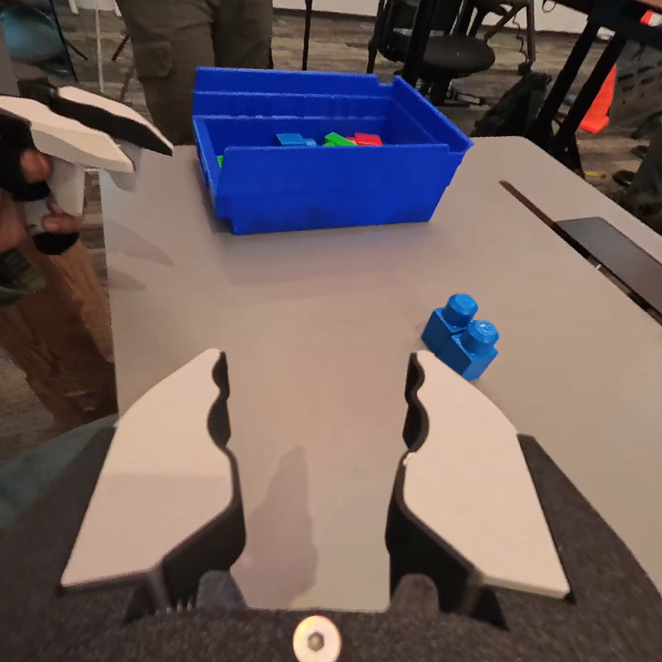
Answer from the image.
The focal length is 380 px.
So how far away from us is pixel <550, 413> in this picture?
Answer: 34.6 centimeters
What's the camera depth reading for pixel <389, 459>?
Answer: 29.1 centimeters
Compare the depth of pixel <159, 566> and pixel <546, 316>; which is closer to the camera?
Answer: Pixel <159, 566>
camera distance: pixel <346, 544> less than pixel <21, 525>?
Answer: No
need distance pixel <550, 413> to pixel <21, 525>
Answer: 38.4 centimeters
